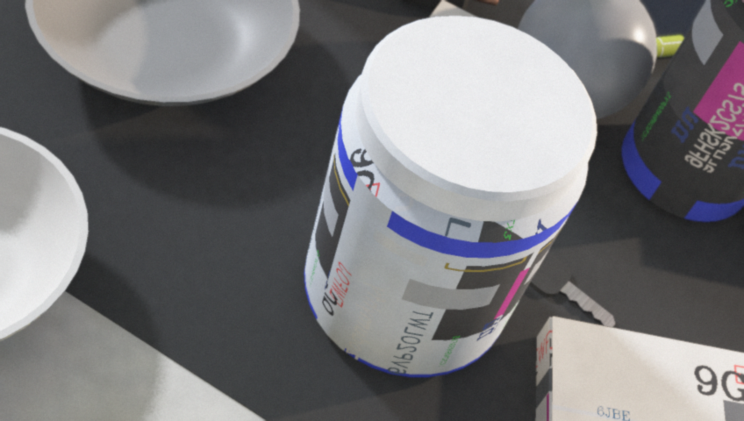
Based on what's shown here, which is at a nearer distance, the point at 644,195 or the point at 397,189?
the point at 397,189

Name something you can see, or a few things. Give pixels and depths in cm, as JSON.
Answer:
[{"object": "jar", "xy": [445, 192], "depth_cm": 31.6}, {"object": "ball", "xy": [598, 46], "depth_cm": 45.9}]

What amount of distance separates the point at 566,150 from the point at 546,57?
0.134 ft

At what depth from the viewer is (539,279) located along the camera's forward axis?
0.447 metres

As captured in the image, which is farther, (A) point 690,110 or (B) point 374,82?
(A) point 690,110

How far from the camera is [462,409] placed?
16.04 inches

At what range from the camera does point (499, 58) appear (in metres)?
0.350

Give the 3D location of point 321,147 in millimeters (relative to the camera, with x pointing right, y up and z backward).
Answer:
(-23, 29, -471)

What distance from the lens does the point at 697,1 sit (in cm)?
91.4

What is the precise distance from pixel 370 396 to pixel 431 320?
0.173ft

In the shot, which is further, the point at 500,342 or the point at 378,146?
the point at 500,342

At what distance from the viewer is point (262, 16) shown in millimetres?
495

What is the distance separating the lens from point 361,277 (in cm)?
36.5

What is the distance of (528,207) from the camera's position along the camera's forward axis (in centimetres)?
32.3

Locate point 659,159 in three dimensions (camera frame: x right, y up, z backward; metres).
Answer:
(0.130, 0.023, -0.465)

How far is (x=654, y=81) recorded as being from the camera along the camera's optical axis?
1.764ft

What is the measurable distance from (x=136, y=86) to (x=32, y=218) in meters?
0.086

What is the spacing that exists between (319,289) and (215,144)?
0.328 ft
